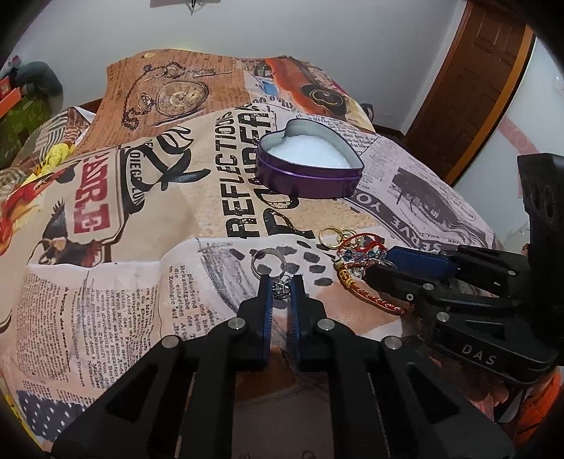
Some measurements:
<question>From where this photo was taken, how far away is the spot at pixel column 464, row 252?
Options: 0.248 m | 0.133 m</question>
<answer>0.133 m</answer>
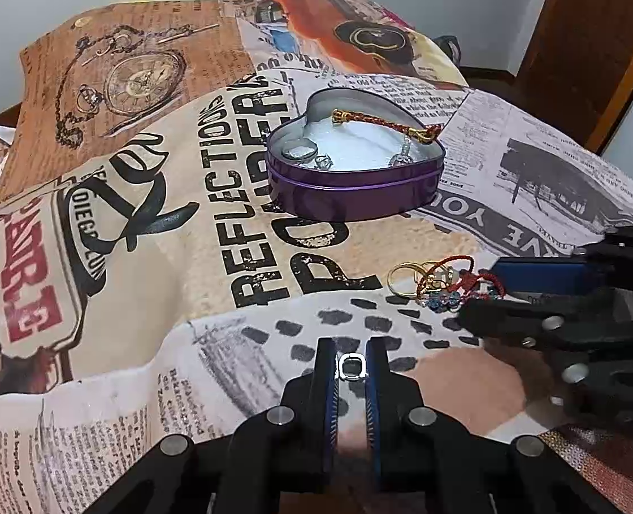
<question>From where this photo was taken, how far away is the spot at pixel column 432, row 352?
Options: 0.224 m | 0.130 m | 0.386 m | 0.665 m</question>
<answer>0.130 m</answer>
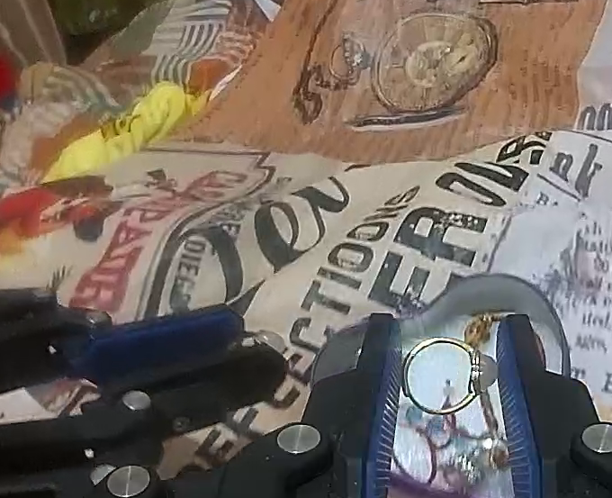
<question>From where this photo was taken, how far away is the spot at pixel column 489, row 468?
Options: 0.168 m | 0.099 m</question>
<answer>0.168 m</answer>
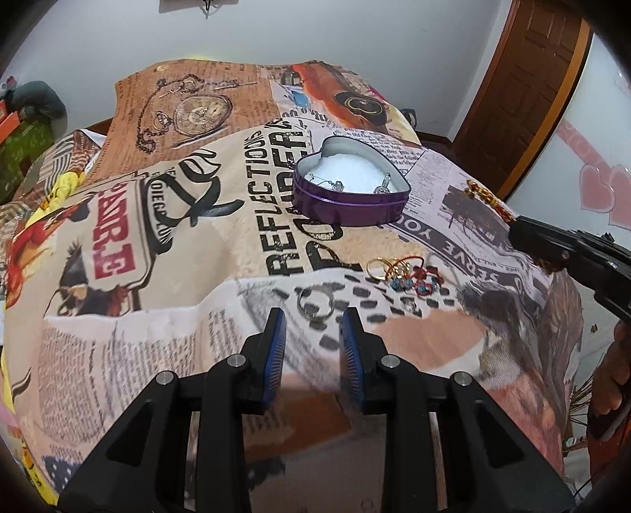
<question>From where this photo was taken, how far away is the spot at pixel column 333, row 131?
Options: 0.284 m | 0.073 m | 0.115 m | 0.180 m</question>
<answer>0.284 m</answer>
